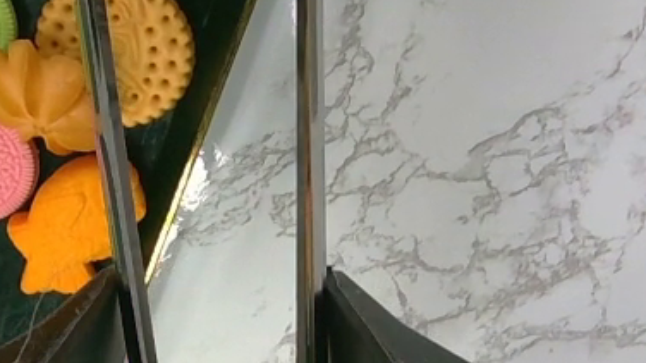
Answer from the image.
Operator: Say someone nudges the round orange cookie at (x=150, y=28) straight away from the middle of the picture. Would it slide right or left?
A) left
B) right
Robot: A
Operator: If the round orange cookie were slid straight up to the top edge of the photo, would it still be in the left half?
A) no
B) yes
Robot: B
